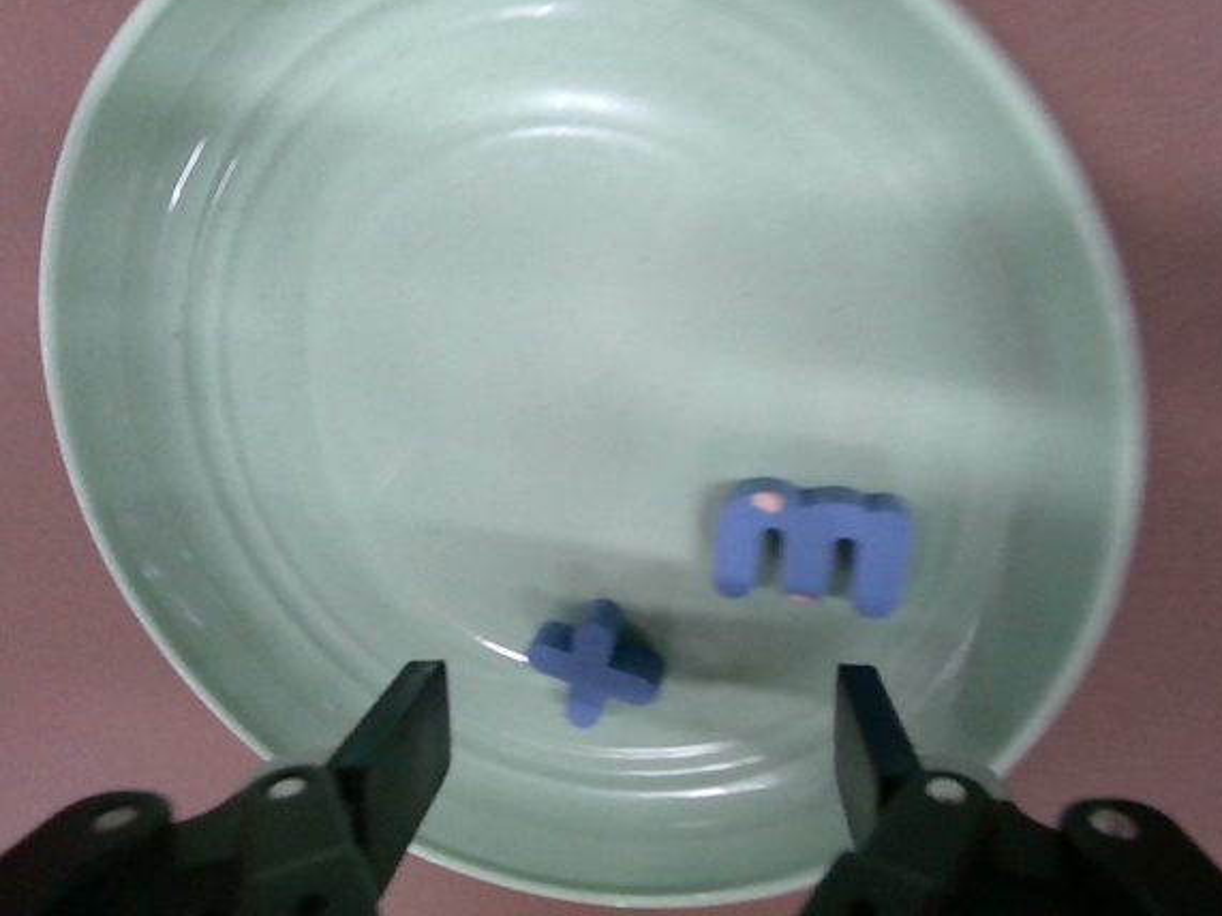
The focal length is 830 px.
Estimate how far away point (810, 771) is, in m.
0.173
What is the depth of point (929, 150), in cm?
13.4
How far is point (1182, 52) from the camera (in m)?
0.132
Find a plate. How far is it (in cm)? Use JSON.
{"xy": [429, 275], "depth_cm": 16.0}
